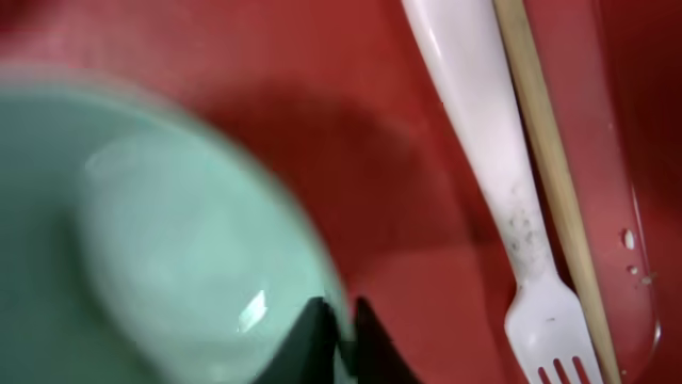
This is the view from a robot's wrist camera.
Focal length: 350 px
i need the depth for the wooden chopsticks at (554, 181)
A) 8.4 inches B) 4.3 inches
B

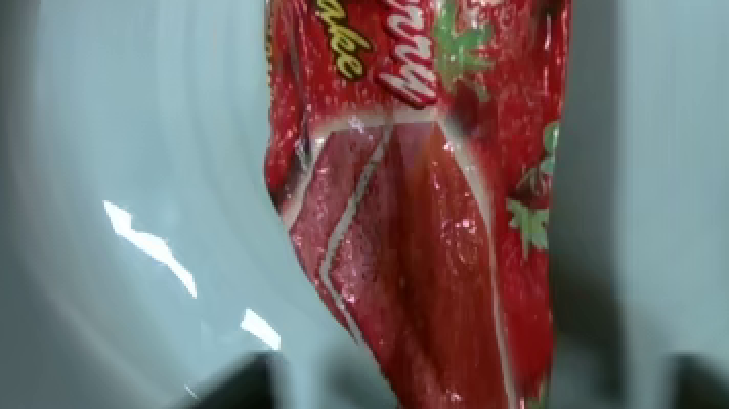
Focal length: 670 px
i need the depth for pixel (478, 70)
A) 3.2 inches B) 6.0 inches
A

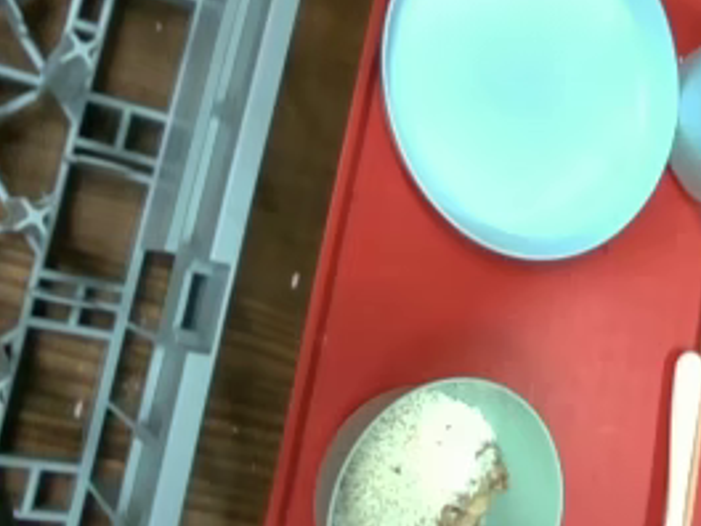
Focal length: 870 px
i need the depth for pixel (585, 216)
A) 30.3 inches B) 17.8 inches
B

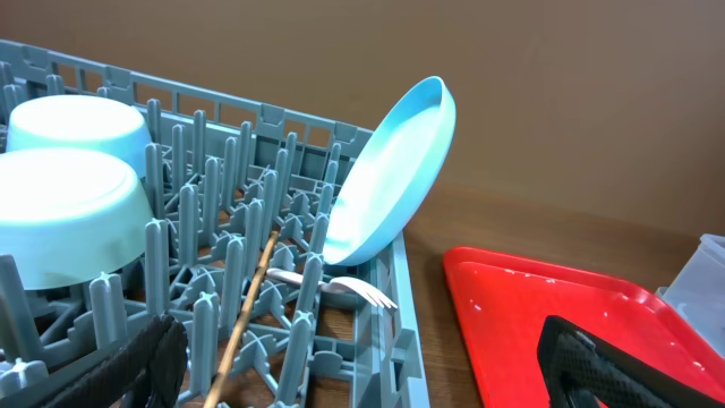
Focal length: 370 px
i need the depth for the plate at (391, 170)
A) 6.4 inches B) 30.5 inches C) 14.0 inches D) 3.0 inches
C

